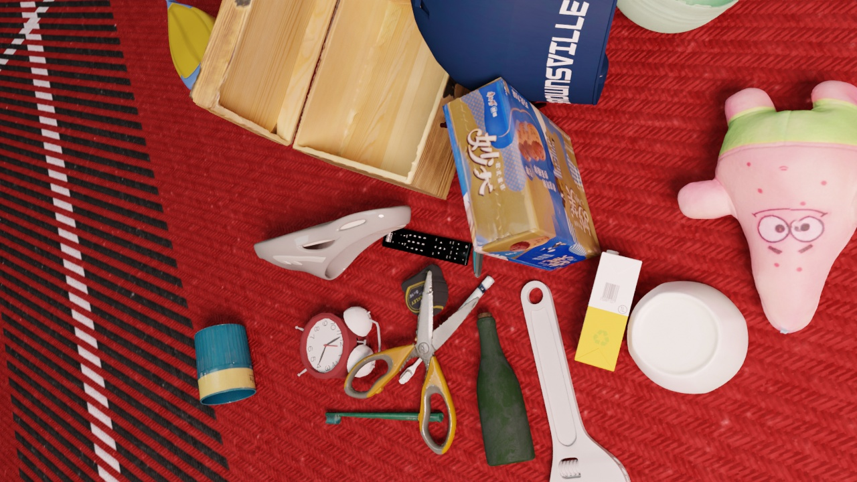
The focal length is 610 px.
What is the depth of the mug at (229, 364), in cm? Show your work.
Edge pixels: (217, 324), (229, 402)
Physical span parallel to the image plane ≈ 12.3 cm
Span in pixels = sqrt((229 - 217)^2 + (402 - 324)^2) = 79 px
Distance = focal length * physical span / span in pixels = 610 * 12.3 / 79 = 95.0 cm
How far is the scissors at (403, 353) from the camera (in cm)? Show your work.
Edge pixels: (432, 271), (350, 396)
Physical span parallel to the image plane ≈ 18.9 cm
Span in pixels = sqrt((432 - 350)^2 + (396 - 271)^2) = 149 px
Distance = focal length * physical span / span in pixels = 610 * 18.9 / 149 = 77.4 cm
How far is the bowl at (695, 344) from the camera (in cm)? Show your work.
Edge pixels: (626, 337), (748, 337)
Physical span parallel to the image plane ≈ 12.2 cm
Span in pixels = 748 - 626 = 122 px
Distance = focal length * physical span / span in pixels = 610 * 12.2 / 122 = 61.0 cm
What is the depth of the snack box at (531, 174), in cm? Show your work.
Edge pixels: (495, 79), (546, 270)
Physical span parallel to the image plane ≈ 21.0 cm
Span in pixels = sqrt((546 - 495)^2 + (270 - 79)^2) = 198 px
Distance = focal length * physical span / span in pixels = 610 * 21.0 / 198 = 64.7 cm
